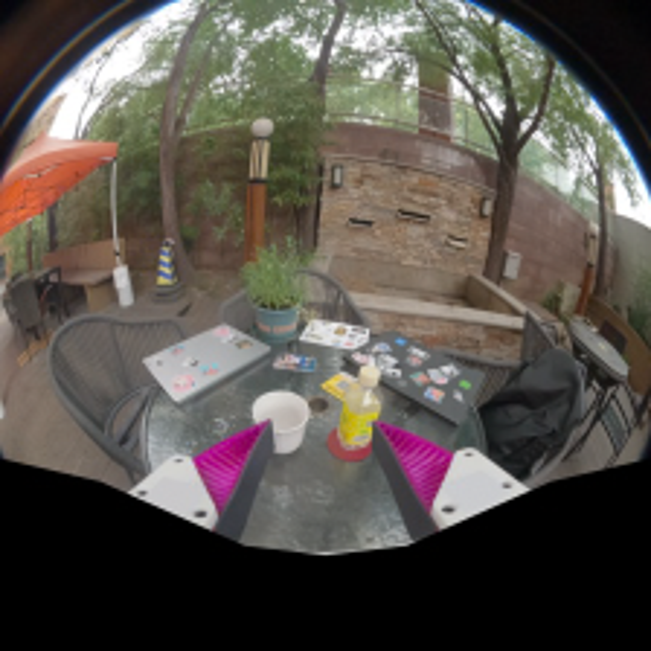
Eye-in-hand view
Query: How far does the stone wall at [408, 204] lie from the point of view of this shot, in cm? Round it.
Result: 326
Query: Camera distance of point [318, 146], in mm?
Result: 2624
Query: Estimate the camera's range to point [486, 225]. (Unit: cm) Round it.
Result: 325
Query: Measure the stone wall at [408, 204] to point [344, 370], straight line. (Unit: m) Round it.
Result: 3.38
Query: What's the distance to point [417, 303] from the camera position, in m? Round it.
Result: 2.06
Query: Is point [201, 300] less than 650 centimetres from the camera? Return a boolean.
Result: True
